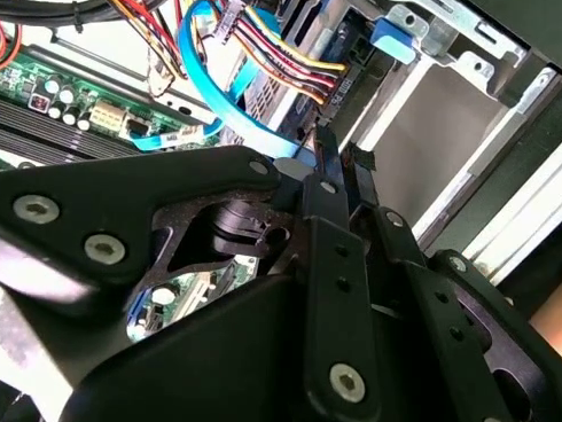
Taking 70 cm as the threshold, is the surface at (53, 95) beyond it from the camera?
No.
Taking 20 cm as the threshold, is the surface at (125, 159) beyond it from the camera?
No.
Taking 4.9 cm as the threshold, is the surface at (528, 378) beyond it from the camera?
Yes.
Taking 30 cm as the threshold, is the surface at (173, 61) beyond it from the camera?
No.
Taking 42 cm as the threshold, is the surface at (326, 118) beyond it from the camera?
No.
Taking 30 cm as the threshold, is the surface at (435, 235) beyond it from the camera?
No.
